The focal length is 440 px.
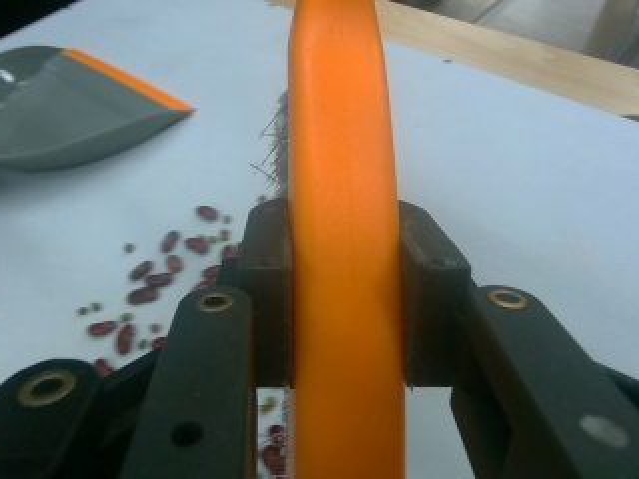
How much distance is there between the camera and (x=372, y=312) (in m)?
0.080

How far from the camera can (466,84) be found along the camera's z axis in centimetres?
34.6

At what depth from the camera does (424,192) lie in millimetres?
279

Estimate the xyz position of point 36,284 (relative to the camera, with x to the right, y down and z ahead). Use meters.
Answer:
(-0.168, 0.027, 0.250)

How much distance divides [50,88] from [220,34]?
161mm

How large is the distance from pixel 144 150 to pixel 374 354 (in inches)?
11.39

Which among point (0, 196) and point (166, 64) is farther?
point (166, 64)

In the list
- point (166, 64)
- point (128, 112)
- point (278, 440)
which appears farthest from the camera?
point (166, 64)

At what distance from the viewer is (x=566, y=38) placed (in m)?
1.611

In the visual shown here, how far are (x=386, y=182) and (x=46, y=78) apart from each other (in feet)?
1.360

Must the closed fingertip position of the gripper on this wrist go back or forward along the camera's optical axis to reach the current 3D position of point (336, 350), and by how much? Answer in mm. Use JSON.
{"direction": "back", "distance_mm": 33}

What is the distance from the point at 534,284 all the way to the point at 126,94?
1.093 feet

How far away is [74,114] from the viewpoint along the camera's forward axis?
347 mm

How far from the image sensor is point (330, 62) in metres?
0.081

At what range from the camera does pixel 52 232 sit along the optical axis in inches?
10.80

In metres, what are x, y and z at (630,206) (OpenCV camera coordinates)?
(0.185, -0.020, 0.265)

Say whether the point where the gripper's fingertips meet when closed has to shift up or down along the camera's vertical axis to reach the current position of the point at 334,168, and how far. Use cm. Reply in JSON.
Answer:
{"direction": "up", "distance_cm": 1.9}

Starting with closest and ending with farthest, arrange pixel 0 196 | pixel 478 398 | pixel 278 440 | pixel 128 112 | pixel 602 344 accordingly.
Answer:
pixel 478 398 → pixel 278 440 → pixel 602 344 → pixel 0 196 → pixel 128 112

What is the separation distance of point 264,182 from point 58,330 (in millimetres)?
150

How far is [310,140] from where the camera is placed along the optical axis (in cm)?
7.9

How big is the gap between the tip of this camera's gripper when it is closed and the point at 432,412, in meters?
0.121

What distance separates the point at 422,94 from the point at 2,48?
0.407 meters

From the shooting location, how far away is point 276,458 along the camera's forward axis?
188 mm

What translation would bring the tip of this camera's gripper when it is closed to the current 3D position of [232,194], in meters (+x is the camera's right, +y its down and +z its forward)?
(-0.062, -0.036, 0.174)

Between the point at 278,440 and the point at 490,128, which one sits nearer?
the point at 278,440

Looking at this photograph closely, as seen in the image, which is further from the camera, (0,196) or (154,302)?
(0,196)

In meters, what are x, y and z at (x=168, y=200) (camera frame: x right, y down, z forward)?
(-0.101, -0.026, 0.286)
